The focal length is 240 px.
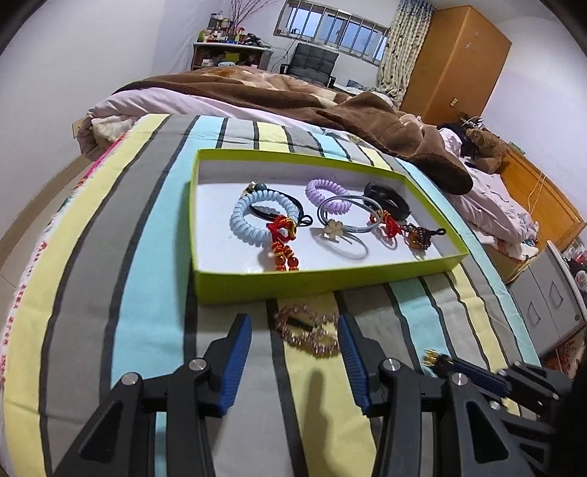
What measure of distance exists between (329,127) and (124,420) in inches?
27.86

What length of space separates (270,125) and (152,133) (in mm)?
196

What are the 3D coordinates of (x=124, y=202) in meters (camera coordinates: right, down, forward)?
(-0.152, -0.036, 0.173)

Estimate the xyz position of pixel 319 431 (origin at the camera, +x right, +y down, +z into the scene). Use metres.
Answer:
(0.014, 0.104, 0.097)

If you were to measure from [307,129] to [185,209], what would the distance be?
1.485 feet

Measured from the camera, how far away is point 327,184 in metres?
0.268

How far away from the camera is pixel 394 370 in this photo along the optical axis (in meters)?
0.068

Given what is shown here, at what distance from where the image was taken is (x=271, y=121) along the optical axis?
521 millimetres

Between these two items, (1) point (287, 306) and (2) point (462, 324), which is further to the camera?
(2) point (462, 324)

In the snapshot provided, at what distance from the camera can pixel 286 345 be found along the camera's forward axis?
132 millimetres

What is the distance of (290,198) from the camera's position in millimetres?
231

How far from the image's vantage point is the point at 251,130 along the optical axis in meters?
0.339

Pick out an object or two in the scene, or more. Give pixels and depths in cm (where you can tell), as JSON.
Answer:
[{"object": "bedspread", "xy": [142, 301], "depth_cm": 12.1}, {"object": "pink bedding", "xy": [220, 104], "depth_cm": 51.1}, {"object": "white floor", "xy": [221, 254], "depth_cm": 16.4}, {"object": "black band", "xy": [388, 199]}, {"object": "lilac coil hair tie", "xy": [324, 191]}, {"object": "pink-and-gold beaded bracelet", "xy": [308, 332]}]

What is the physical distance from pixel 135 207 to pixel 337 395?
0.211 m

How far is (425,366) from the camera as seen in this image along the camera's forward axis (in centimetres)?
14.0

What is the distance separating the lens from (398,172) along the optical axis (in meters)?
0.415

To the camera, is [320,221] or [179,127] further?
[179,127]

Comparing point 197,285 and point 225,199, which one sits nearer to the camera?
point 197,285
